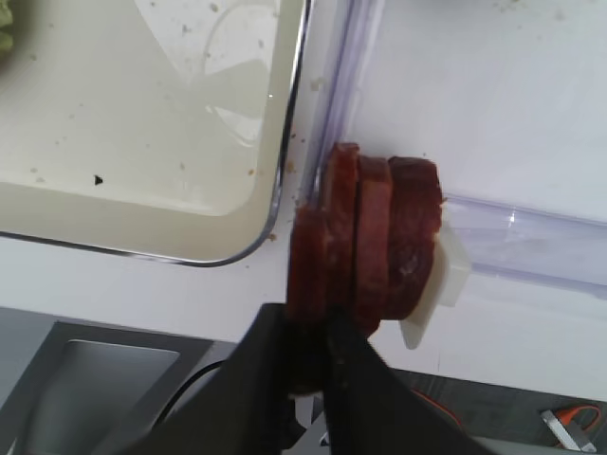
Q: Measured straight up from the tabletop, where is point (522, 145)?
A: About 0.0 cm.
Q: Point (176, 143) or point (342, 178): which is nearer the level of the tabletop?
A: Point (176, 143).
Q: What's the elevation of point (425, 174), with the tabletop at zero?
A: About 4.0 cm.
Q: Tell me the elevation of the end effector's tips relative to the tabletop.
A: About 8.9 cm.
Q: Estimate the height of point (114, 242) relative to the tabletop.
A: About 2.2 cm.
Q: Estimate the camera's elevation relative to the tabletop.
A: About 18.0 cm.
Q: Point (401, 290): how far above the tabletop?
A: About 6.6 cm.
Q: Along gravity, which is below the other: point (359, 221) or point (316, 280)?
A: Point (359, 221).
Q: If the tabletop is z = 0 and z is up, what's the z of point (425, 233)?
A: About 5.8 cm.
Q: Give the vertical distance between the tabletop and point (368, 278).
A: About 7.2 cm.
